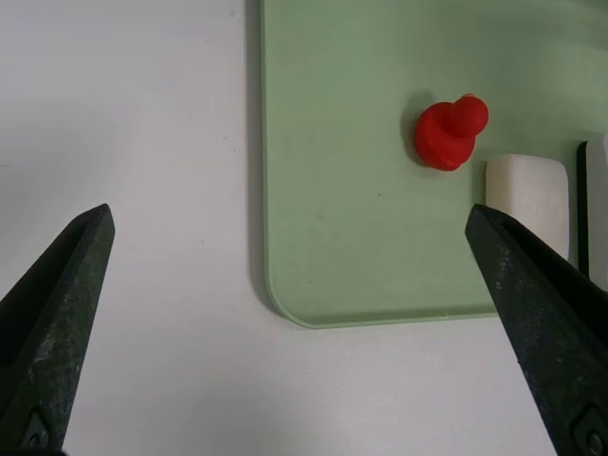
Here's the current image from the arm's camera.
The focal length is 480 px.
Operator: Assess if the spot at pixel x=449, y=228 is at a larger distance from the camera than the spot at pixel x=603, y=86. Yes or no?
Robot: no
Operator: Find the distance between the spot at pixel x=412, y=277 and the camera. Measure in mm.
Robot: 343
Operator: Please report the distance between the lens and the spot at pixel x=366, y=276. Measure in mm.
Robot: 328
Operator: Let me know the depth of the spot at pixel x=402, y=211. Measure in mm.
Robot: 344
